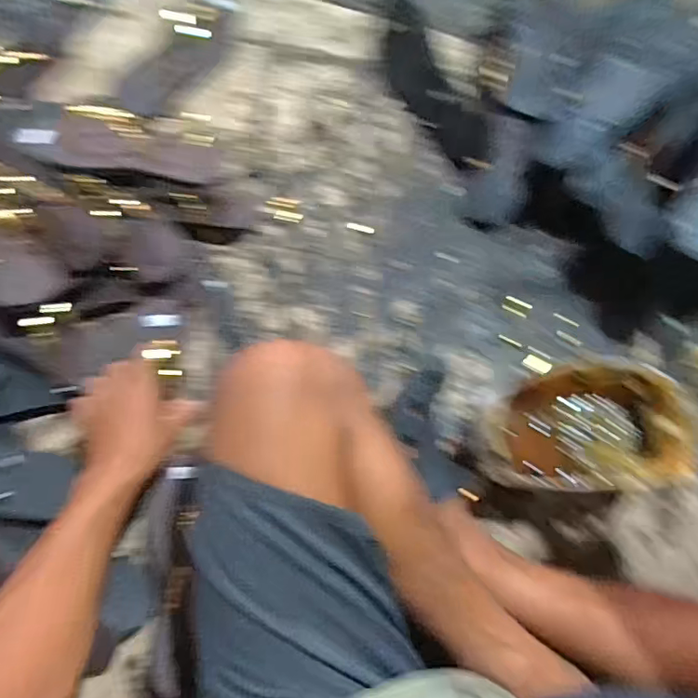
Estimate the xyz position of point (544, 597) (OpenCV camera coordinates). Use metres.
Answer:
(0.184, 0.233, 0.487)

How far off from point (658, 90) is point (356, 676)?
644mm

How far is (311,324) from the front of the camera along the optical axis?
655 mm

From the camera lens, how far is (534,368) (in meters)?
0.625

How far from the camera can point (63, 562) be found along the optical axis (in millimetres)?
375

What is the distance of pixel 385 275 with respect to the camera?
2.209ft

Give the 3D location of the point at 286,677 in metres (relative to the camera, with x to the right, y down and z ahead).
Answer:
(-0.046, 0.239, 0.378)

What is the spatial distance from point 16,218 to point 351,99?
0.457 metres

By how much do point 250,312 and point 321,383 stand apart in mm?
284

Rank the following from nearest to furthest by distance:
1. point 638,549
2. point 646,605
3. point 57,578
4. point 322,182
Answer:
point 57,578, point 646,605, point 638,549, point 322,182

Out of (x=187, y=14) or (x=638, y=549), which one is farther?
(x=187, y=14)

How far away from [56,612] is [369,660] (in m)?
0.225

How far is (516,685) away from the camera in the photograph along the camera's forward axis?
44.3 centimetres

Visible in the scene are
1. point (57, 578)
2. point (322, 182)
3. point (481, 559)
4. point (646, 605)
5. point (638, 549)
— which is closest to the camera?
point (57, 578)

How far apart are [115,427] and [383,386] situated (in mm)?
293

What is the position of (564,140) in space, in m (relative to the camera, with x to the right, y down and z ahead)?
(0.255, -0.247, 0.615)

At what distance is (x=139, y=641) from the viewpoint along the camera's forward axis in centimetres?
57.1

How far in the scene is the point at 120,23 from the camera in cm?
79.4

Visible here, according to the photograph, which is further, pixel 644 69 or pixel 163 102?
pixel 163 102

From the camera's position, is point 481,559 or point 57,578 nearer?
point 57,578

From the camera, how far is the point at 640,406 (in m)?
0.581

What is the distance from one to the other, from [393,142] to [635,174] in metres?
0.305

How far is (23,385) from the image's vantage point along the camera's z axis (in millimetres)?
597
